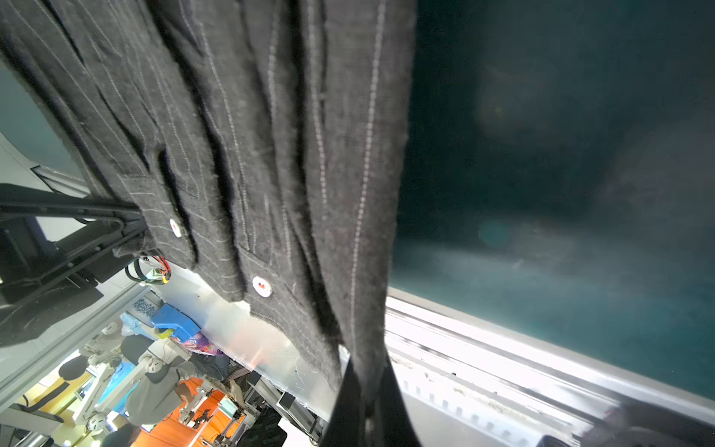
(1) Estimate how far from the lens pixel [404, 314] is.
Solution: 159 mm
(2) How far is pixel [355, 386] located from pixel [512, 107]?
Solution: 90 mm
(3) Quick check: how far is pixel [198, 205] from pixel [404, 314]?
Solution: 135 mm
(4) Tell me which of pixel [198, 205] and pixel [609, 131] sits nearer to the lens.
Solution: pixel [609, 131]
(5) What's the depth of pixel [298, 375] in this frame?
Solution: 435 mm
